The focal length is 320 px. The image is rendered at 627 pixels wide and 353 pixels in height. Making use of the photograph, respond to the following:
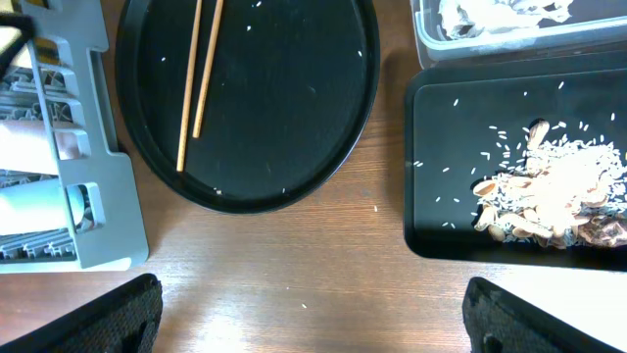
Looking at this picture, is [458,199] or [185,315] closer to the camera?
[458,199]

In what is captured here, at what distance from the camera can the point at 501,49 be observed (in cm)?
30.1

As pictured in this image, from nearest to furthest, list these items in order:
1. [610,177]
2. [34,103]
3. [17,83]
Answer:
[610,177] < [17,83] < [34,103]

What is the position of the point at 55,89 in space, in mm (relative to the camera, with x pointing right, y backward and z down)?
(-327, -403, -110)

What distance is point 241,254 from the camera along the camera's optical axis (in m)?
0.441

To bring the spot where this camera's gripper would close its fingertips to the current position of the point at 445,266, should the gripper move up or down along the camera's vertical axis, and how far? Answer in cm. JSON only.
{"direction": "down", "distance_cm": 6.7}

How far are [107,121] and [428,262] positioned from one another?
0.475 metres

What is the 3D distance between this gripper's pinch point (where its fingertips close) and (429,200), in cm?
29.2

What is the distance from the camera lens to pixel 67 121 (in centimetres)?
41.8

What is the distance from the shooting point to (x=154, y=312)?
0.300 feet

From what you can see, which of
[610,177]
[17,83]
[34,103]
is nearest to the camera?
[610,177]

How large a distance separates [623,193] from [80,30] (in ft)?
2.163

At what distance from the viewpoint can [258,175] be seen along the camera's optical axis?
16.33 inches

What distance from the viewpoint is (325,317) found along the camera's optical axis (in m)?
0.412

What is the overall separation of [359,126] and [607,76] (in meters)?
0.233

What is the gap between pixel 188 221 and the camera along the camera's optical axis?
1.518ft

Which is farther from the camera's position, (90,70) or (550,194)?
(90,70)

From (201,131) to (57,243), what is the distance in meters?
0.327

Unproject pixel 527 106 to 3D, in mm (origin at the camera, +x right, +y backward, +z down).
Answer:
(216, -314, -69)

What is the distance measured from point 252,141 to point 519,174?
1.002 feet

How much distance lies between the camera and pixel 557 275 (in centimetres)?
32.5

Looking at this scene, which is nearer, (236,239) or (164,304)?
(236,239)

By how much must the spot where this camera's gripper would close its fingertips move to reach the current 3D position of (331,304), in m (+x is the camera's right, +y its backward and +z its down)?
(0.027, -0.313, 0.130)

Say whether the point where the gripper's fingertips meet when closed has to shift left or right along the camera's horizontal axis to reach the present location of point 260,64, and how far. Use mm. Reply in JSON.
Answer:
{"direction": "left", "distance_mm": 63}

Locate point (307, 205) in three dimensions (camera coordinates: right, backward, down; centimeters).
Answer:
(-0.5, -40.2, 3.7)

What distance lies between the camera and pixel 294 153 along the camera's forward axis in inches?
15.55

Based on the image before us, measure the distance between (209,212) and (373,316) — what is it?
25.9 cm
